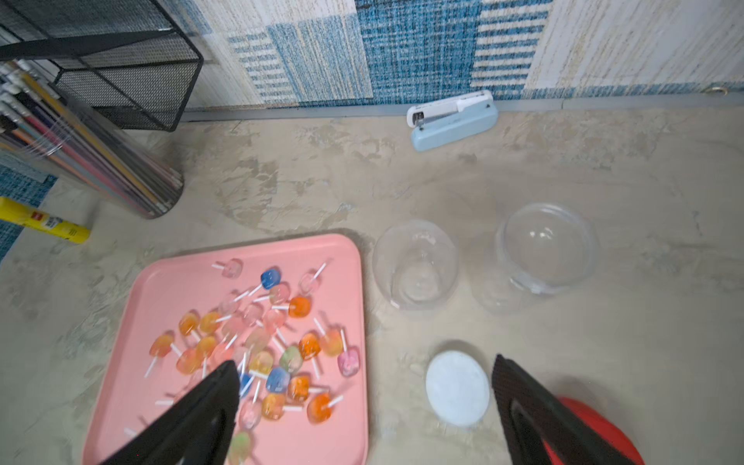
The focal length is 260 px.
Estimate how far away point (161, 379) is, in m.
0.293
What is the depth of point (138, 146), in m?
0.357
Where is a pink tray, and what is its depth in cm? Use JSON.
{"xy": [179, 285], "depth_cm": 33.7}
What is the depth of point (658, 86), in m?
0.323
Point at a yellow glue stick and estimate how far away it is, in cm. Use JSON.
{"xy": [78, 233], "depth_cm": 40.5}
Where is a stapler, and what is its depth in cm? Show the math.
Position in the image: (445, 120)
Opposite edges: (413, 129), (495, 107)
Size in the image = sqrt((495 - 413)^2 + (129 - 107)^2) = 85 px
Physical size: about 10.3 cm
Depth = focal length * physical size / size in the image = 260 * 10.3 / 85 = 31.5 cm
